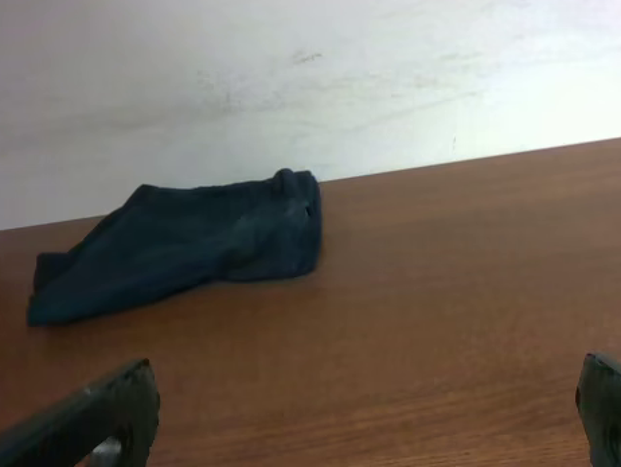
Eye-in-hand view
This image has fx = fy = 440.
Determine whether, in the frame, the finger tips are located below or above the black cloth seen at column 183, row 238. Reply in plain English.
The finger tips appear below the black cloth seen at column 183, row 238 in the frame.
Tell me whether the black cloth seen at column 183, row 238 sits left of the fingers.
Yes.
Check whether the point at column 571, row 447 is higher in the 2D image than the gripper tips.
No.
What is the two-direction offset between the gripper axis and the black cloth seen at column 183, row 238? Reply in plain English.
Move the gripper 8 in left and 6 in down.
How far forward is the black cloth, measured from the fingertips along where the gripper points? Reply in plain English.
14 in ahead.
